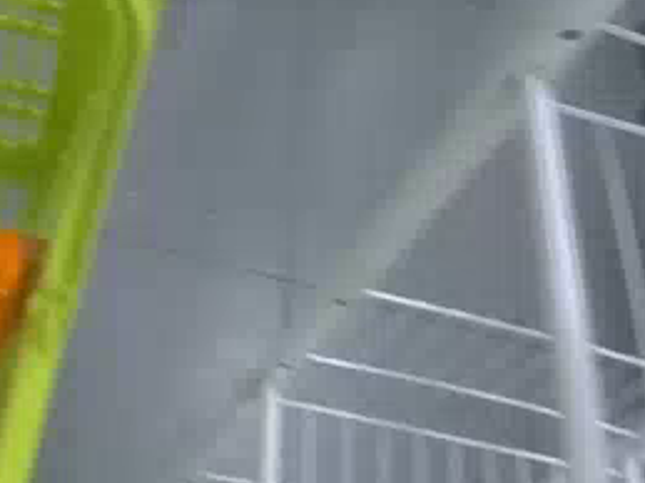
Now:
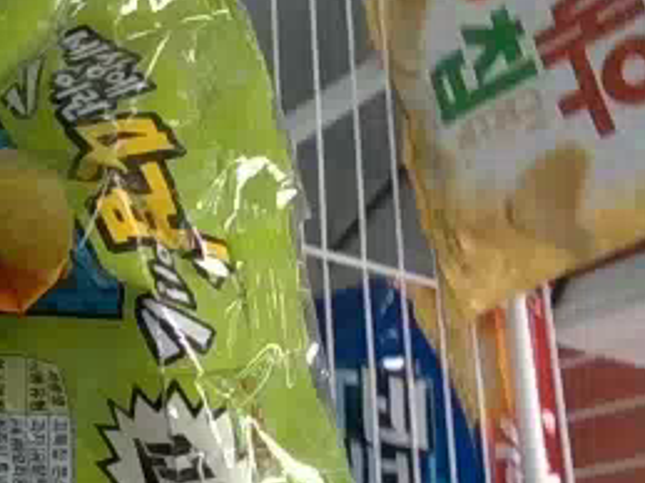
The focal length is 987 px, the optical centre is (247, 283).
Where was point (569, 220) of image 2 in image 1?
out of view
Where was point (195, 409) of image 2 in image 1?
out of view
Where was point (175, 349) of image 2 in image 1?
out of view
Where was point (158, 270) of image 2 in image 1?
out of view
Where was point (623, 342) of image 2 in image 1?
out of view
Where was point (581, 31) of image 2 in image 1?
out of view
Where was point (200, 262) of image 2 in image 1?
out of view
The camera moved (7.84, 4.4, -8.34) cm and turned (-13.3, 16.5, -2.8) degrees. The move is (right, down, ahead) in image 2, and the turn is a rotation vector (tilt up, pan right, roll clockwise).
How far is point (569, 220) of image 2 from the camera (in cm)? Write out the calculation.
Same point in image 1: out of view, so can't triangulate
Depth ~ 43.4 cm
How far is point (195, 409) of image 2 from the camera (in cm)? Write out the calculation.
Same point in image 1: out of view, so can't triangulate
Depth ~ 18.3 cm
